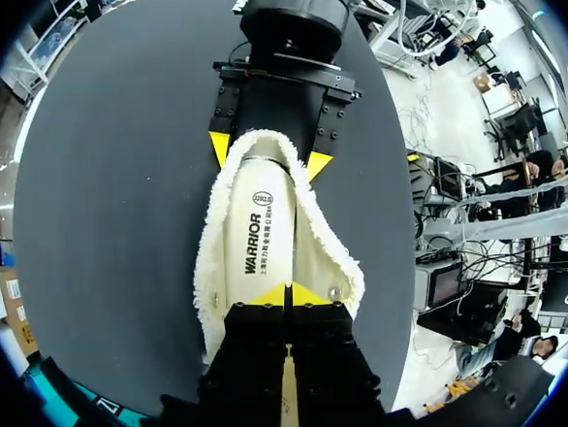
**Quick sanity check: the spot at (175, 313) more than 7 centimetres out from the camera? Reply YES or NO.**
YES

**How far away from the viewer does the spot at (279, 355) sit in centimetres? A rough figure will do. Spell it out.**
six centimetres

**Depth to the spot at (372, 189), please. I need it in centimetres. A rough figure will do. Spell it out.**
twenty-two centimetres

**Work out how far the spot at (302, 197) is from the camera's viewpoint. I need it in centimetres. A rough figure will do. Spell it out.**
fifteen centimetres

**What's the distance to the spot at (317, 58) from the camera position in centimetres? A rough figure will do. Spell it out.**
thirteen centimetres

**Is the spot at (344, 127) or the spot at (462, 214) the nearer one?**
the spot at (344, 127)

